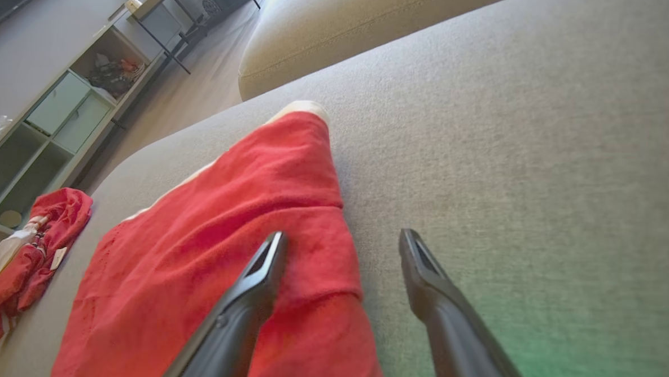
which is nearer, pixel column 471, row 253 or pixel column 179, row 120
pixel column 471, row 253

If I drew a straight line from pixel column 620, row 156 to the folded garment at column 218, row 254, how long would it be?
approx. 15.1 centimetres

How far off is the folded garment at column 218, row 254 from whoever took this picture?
approx. 9.9 centimetres

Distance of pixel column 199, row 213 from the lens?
approx. 12.2 centimetres

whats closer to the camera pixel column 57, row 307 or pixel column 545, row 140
pixel column 545, row 140

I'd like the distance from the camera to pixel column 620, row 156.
approx. 9.8 centimetres

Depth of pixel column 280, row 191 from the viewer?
approx. 10.7 centimetres

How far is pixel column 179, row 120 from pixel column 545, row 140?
approx. 189.5 centimetres

